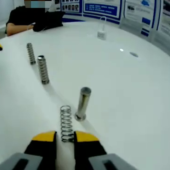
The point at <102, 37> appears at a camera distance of 40 centimetres.
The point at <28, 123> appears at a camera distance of 12 centimetres.
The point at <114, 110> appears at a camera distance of 15 centimetres.
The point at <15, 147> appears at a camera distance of 8 centimetres.
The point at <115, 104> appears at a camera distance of 16 centimetres.
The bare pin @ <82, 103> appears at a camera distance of 11 centimetres.
